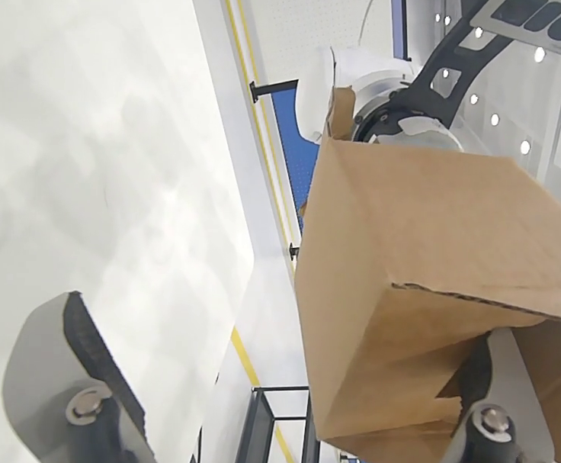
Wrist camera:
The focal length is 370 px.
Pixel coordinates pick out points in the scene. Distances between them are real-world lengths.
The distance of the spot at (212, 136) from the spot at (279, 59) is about 252 cm.
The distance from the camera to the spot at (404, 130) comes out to 22 cm.
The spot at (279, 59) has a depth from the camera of 286 cm.
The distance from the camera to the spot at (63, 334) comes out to 8 cm.
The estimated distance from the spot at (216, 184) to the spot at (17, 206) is 36 cm.
